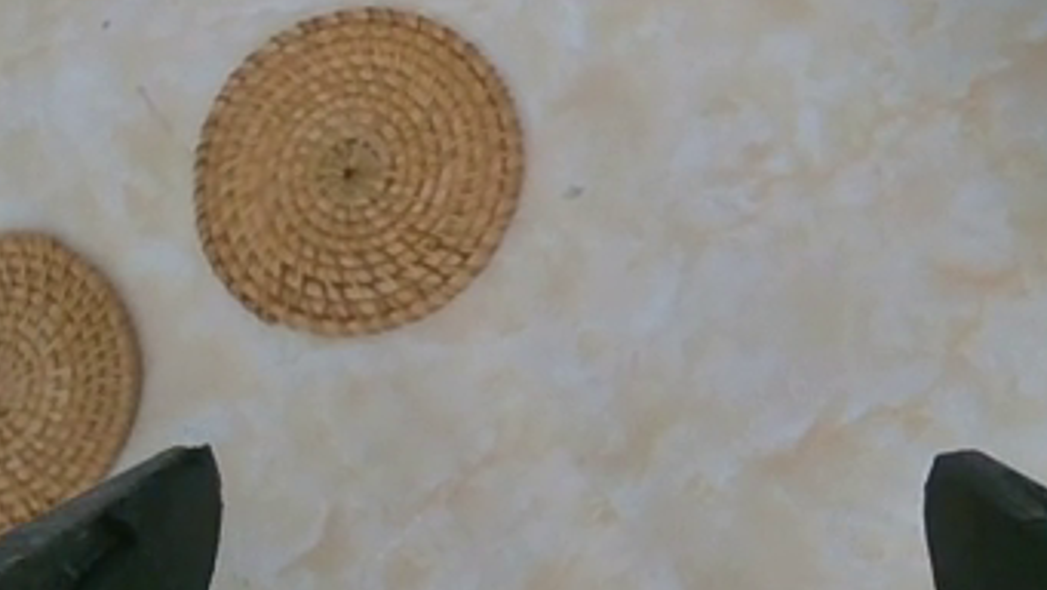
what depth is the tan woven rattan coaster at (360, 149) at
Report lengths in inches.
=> I'd estimate 14.9 inches.
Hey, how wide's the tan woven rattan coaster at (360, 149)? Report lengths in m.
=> Close to 0.105 meters.
